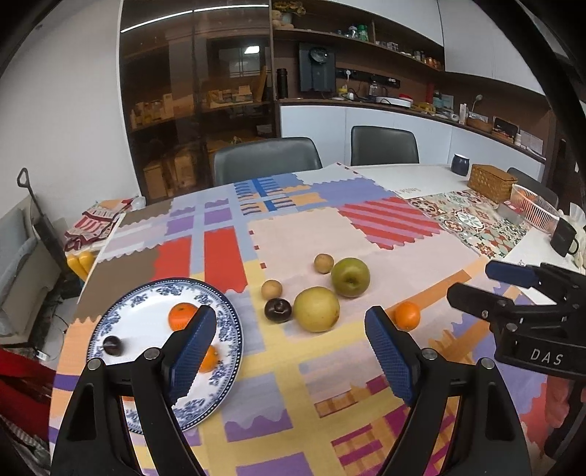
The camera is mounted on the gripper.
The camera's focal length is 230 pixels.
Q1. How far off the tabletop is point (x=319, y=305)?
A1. 4.1 cm.

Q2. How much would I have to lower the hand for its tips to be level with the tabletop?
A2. 11.1 cm.

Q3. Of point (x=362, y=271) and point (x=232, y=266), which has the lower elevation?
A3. Point (x=232, y=266).

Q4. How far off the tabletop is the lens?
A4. 21.6 cm.

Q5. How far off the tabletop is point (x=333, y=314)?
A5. 3.3 cm.

